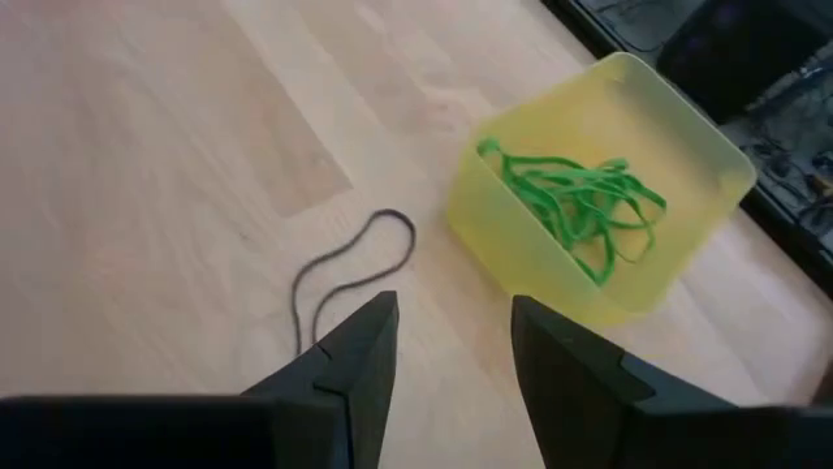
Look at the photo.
Query: Say whether the arm needs to shift left or right to align with the shallow yellow plastic basket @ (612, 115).
Result: Right
Query: How far in front of the tool tip does the shallow yellow plastic basket sit along the approach axis, ignoring sideways offset? (in centimeters)
Result: About 26.2 cm
Query: Vertical misalignment, gripper frame, to the shallow yellow plastic basket: how much and which way? (in centimeters)
Result: 2.9 cm up
